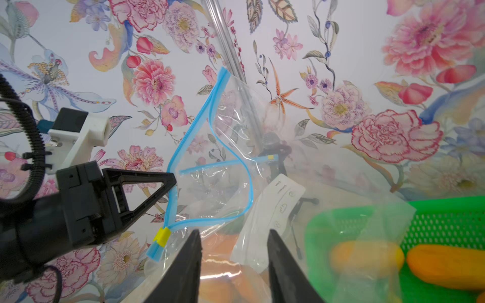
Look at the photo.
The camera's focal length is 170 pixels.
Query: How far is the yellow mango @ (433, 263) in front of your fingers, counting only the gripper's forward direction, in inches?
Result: 4 inches.
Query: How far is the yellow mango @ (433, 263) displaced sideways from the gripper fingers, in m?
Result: Right 0.30 metres.
